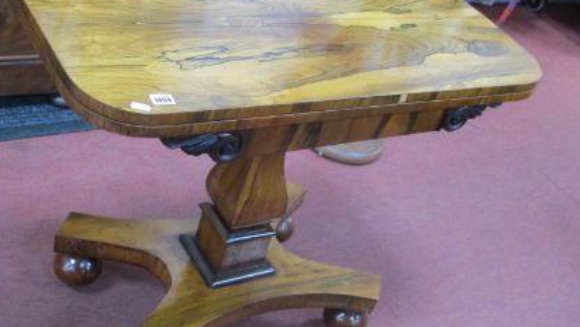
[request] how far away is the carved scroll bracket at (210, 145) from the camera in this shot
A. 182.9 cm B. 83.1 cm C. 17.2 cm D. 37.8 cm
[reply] A
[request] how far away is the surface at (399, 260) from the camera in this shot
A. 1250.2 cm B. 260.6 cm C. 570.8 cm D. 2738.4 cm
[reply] B
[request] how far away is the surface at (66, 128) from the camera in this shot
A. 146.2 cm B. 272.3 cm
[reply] B
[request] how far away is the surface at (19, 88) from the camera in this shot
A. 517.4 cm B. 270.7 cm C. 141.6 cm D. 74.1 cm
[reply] B
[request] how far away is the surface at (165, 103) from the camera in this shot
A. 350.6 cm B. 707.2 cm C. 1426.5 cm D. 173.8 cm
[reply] D
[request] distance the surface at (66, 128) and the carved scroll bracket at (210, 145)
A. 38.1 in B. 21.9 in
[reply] A
